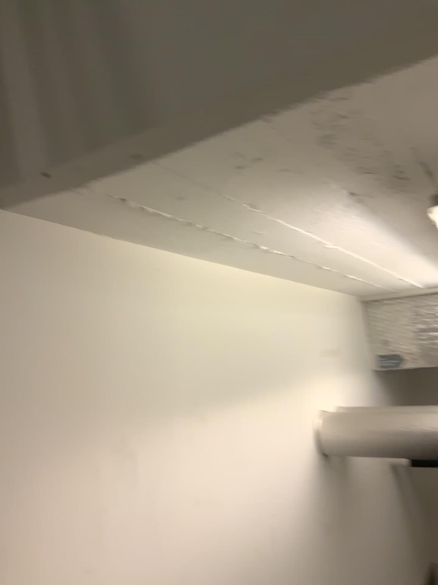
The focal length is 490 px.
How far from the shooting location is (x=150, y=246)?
101 centimetres

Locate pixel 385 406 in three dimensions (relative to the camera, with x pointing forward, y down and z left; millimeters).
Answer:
(2635, 652, -907)

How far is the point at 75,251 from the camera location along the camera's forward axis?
841 millimetres

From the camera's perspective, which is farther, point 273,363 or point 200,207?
point 273,363

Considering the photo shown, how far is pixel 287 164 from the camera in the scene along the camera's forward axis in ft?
2.04

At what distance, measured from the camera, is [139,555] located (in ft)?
2.90

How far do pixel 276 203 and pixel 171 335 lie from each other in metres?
0.42

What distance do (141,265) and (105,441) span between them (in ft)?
1.15

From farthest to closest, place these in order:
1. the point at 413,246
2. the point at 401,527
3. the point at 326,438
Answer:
the point at 401,527 → the point at 326,438 → the point at 413,246

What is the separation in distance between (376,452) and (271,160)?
1.34 m

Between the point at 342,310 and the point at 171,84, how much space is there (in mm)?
1807

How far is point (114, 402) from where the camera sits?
0.87m

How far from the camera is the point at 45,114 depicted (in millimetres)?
648

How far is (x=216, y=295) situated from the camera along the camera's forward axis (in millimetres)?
1236

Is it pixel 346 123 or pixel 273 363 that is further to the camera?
pixel 273 363

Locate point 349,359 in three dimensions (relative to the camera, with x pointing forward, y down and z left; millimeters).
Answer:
(2207, 329, -594)

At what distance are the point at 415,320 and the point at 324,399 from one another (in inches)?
27.8

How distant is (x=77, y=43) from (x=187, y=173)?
22 cm

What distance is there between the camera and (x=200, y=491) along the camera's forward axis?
1072 mm

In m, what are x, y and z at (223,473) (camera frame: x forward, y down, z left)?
(1.16, 0.44, -0.01)

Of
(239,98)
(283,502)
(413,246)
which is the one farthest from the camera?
(283,502)

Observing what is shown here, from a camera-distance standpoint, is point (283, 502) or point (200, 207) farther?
point (283, 502)

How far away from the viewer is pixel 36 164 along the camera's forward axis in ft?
2.14
